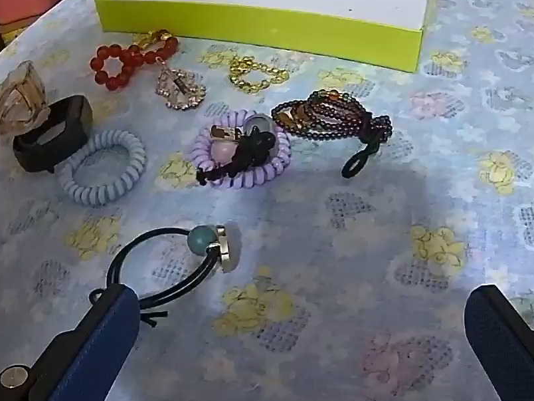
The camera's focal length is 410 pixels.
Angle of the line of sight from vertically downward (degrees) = 37°
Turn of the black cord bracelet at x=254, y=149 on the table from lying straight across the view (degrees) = 41°
